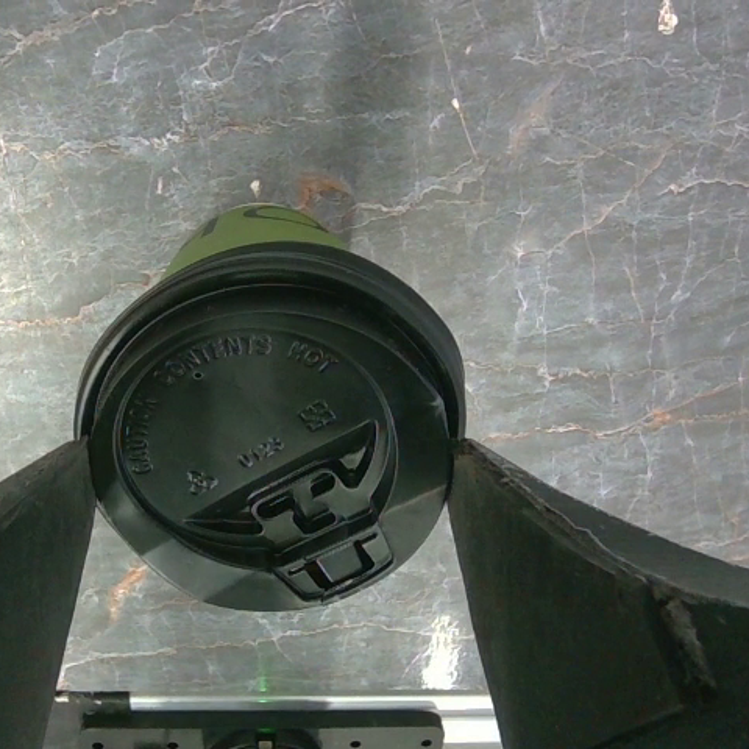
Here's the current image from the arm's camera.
Do you know how wide the black lid @ 272,406 is, in centimetres? No need to be exact. Answer in JSON.
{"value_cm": 8}

From where this photo was taken, how far away is the black lid @ 272,406, in centimetres? No need to be exact. Answer in JSON.
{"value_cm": 14}

